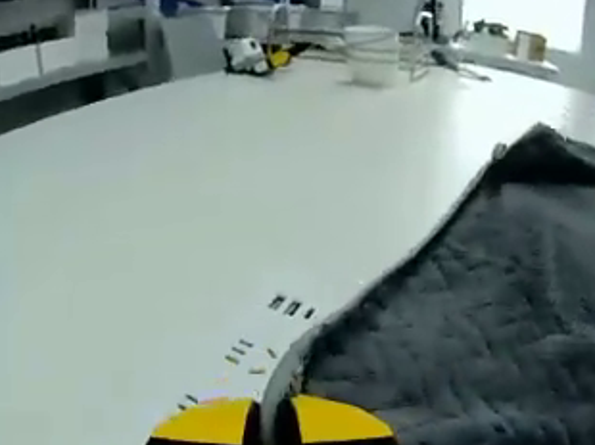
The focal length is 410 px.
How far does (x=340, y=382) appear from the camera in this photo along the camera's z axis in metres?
0.154

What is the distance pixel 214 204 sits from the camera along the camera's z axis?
1.095ft

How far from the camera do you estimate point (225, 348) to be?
19.6cm

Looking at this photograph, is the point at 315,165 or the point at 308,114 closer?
the point at 315,165

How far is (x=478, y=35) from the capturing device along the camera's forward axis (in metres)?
2.922

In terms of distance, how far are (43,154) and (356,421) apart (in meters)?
0.507

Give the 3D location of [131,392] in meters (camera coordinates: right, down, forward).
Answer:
(-0.075, 0.079, 0.165)

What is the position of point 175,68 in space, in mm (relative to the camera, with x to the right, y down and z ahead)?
(-623, -805, 1944)

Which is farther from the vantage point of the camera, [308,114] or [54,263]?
[308,114]

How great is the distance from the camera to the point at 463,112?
69.3 cm

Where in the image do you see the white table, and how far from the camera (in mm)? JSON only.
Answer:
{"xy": [10, 281], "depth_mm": 224}

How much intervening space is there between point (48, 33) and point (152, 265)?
2.484m

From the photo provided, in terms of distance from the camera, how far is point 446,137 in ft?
1.754

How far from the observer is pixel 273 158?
1.410 ft

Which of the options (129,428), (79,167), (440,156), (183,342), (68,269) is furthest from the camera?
(440,156)

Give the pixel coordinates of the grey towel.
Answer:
(567, 374)

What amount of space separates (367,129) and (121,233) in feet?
1.220

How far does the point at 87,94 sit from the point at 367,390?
2692 millimetres

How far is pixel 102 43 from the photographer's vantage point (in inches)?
75.29
